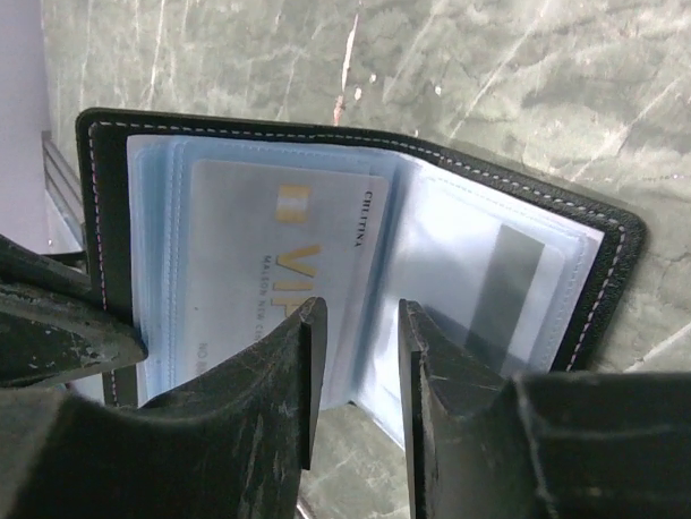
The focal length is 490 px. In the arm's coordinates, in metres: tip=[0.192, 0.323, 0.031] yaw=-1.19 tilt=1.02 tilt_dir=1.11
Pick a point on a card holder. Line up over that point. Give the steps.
Card holder: at (220, 193)
Going straight down, the gripper lands at: (414, 297)
Error right in the picture: about -0.012 m
Error up in the picture: about 0.037 m
Picture right, in the arm's axes = (cos(yaw), sin(yaw)) = (cos(-1.19), sin(-1.19)) = (0.372, -0.928)
Picture up, in the arm's axes = (-sin(yaw), cos(yaw)) = (0.928, 0.372)
Move = error right * picture right + error up * picture up = -0.012 * (0.372, -0.928) + 0.037 * (0.928, 0.372) = (0.030, 0.025) m
Target = tip + move = (0.192, 0.323) + (0.030, 0.025) = (0.222, 0.348) m
Length of the move = sqrt(0.030^2 + 0.025^2) = 0.039 m
Lined up already (within 0.02 m)? 0.039 >= 0.02, so no
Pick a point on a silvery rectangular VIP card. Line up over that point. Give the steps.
Silvery rectangular VIP card: at (282, 221)
Going straight down, the gripper lands at: (414, 297)
Error right in the picture: about -0.009 m
Error up in the picture: about 0.028 m
Picture right, in the arm's axes = (cos(yaw), sin(yaw)) = (cos(-1.19), sin(-1.19)) = (0.372, -0.928)
Picture up, in the arm's axes = (-sin(yaw), cos(yaw)) = (0.928, 0.372)
Move = error right * picture right + error up * picture up = -0.009 * (0.372, -0.928) + 0.028 * (0.928, 0.372) = (0.023, 0.019) m
Target = tip + move = (0.192, 0.323) + (0.023, 0.019) = (0.215, 0.342) m
Length of the move = sqrt(0.023^2 + 0.019^2) = 0.030 m
Lined up already (within 0.02 m)? 0.030 >= 0.02, so no
